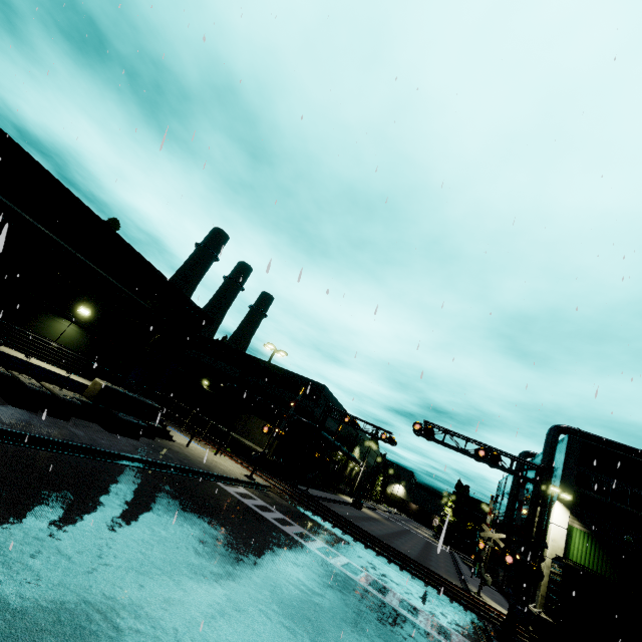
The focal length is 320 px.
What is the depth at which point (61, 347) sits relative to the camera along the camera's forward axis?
53.1ft

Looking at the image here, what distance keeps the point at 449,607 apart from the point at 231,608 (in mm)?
17455

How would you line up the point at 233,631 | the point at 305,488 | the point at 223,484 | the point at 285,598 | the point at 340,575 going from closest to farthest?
1. the point at 233,631
2. the point at 285,598
3. the point at 340,575
4. the point at 223,484
5. the point at 305,488

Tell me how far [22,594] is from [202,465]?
15152 millimetres

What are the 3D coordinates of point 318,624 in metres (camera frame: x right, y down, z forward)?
(-0.07, 8.25, 8.73)

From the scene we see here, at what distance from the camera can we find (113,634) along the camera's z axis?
5.08m

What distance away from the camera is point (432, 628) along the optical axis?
1328cm

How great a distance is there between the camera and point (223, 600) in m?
7.51

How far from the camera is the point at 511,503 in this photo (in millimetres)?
38688

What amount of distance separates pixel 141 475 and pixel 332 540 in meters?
12.4

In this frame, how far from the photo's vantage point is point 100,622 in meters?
5.17

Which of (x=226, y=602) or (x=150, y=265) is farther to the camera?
(x=150, y=265)

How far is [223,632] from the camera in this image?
6.45 meters

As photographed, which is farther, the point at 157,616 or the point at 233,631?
the point at 233,631

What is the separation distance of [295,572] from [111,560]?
7011mm

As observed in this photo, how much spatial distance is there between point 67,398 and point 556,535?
34.5 meters

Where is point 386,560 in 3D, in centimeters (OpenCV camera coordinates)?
(428, 1559, 2092)

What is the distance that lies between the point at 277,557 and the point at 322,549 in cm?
539

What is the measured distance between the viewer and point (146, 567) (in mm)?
7227

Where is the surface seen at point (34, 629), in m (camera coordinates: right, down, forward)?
(-4.01, 4.32, 4.49)

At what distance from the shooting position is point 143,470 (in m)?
13.6

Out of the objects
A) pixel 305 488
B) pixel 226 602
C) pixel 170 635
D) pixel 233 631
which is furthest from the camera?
pixel 305 488
